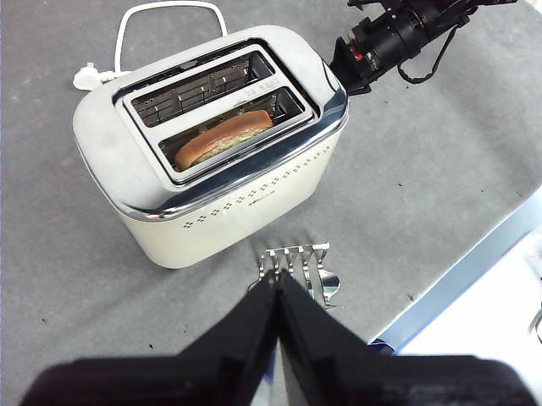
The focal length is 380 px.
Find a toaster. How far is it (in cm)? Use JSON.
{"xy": [185, 215], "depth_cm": 32.3}
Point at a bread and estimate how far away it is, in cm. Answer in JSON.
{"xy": [238, 128], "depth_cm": 34.8}
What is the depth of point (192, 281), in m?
0.47
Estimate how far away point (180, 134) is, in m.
0.34
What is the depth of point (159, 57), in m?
0.60
